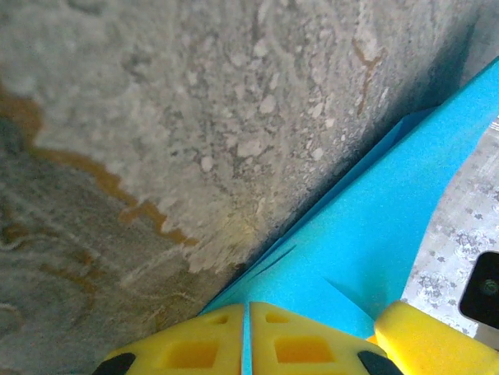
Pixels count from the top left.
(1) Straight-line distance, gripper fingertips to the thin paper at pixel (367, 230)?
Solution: The distance from the fingertips to the thin paper at pixel (367, 230) is 5.3 centimetres.
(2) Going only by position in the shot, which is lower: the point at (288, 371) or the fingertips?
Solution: In the shot, the point at (288, 371) appears lower than the fingertips.
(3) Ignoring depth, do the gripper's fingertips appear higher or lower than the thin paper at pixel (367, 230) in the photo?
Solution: In the photo, the gripper's fingertips appear lower than the thin paper at pixel (367, 230).
